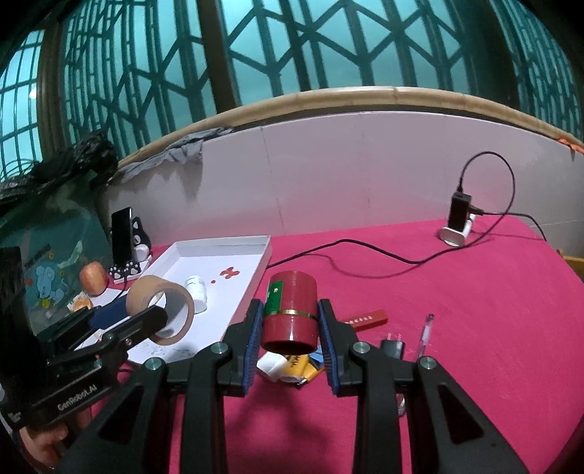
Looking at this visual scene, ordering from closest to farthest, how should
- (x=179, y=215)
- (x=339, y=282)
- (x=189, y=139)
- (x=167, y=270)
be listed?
(x=339, y=282)
(x=189, y=139)
(x=167, y=270)
(x=179, y=215)

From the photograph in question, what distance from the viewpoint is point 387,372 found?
2.44 inches

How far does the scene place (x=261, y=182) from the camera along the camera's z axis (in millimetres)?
460

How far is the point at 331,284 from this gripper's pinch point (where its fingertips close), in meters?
0.23

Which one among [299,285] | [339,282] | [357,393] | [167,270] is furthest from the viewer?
[167,270]

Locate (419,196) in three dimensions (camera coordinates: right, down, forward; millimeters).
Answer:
(287, -110, 428)

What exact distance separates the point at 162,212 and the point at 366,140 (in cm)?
52.1

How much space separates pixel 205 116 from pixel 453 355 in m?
0.81

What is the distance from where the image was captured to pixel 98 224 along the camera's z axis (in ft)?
1.66

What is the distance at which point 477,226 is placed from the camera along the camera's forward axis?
1.250 feet

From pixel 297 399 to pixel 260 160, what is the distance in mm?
420

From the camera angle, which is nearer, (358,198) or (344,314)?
(344,314)

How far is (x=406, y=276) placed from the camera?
32.5 centimetres

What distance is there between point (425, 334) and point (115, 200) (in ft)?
2.61

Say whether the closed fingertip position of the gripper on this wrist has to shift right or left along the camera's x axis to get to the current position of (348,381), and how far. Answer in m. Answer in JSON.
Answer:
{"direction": "right", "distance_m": 0.019}

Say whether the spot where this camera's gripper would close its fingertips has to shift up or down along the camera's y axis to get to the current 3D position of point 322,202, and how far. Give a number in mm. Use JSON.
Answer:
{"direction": "up", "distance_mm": 129}

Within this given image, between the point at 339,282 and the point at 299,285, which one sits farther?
the point at 339,282

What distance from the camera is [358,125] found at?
0.38 meters

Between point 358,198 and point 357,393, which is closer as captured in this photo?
point 357,393

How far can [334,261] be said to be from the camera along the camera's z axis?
39.7 centimetres

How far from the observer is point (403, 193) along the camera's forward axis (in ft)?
1.41

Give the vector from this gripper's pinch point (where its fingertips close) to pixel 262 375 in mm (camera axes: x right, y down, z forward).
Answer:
(-33, 113, 100)

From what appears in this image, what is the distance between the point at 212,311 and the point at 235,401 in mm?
158

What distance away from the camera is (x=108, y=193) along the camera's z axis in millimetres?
511

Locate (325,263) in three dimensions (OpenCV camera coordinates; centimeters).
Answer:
(6.3, 3.1, 39.7)

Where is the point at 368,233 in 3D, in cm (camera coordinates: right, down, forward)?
(16.7, -2.7, 45.6)

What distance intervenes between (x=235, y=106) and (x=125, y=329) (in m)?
0.55
